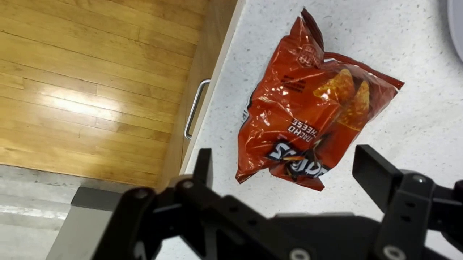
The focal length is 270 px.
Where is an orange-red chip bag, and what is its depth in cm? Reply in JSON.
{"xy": [320, 94], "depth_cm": 17.2}
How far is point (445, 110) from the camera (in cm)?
26.1
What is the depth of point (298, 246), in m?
0.07
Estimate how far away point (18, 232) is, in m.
1.55
